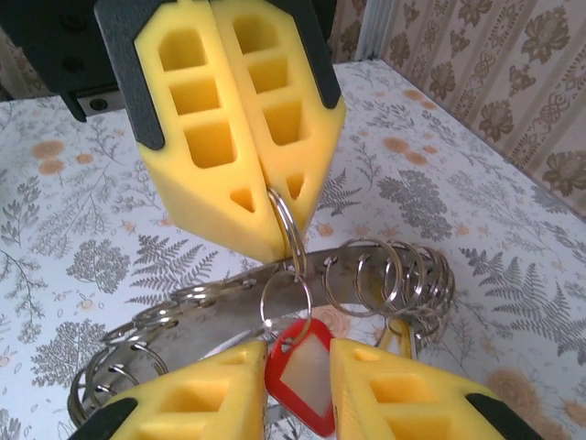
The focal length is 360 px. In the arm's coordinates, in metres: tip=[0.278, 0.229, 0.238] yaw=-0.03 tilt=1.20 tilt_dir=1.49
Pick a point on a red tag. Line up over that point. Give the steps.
Red tag: at (302, 385)
Going straight down, the gripper lands at: (299, 357)
Error right in the image: about 0.001 m
Error up in the image: about -0.006 m
Image right, in the arm's axes = (cos(yaw), sin(yaw)) = (cos(-0.03), sin(-0.03)) = (1.000, -0.030)
Image up, in the arm's axes = (-sin(yaw), cos(yaw)) = (0.030, 1.000)
Move = error right * image right + error up * image up = 0.001 * (1.000, -0.030) + (-0.006) * (0.030, 1.000) = (0.001, -0.006) m
New position = tip + move = (0.278, 0.229) + (0.001, -0.006) = (0.279, 0.223) m
Length of the move = sqrt(0.001^2 + (-0.006)^2) = 0.006 m
Lined up before the move (within 0.02 m)? 0.006 < 0.02, so yes
